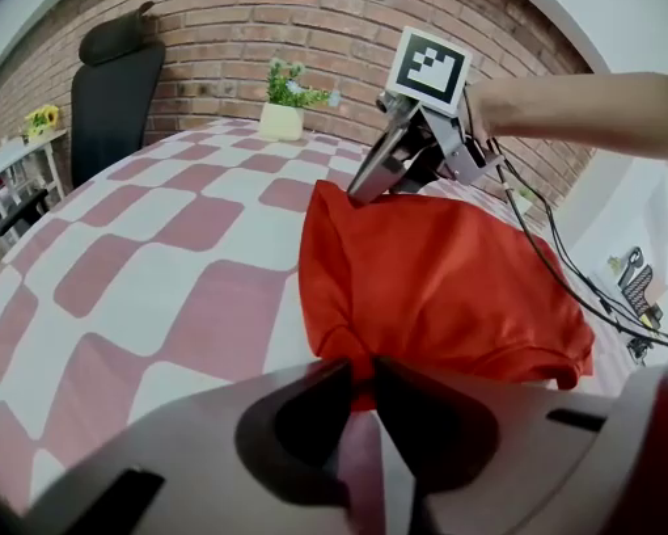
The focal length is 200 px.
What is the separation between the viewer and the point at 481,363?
114mm

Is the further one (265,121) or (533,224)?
(533,224)

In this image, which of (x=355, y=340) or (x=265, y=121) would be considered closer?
(x=355, y=340)

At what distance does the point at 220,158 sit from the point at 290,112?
0.20 meters

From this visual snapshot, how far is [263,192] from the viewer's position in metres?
0.23

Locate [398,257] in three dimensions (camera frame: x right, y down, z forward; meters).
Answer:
(0.054, -0.008, 0.160)

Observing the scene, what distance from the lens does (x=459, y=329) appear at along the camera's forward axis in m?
0.13

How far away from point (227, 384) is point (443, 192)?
0.52m

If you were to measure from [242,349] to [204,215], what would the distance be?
0.471ft

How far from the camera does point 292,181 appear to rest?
0.878 ft

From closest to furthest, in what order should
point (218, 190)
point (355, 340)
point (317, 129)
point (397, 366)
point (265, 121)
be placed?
point (397, 366) → point (355, 340) → point (218, 190) → point (265, 121) → point (317, 129)

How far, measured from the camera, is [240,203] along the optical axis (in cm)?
20.6

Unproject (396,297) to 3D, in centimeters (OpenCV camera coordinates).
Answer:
(4.7, 2.3, 14.4)

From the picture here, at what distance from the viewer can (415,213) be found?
186 millimetres

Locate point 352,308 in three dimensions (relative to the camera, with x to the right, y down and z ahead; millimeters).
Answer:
(13, 30, 141)

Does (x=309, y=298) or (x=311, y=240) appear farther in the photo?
(x=311, y=240)

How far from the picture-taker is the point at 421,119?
14.0cm

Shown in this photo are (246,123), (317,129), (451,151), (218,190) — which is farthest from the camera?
(317,129)

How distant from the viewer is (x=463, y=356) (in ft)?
0.39

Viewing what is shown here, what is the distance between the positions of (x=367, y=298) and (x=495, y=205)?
0.68 metres

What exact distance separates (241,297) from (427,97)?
0.21 meters

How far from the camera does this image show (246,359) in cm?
10.5

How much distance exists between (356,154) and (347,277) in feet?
1.39
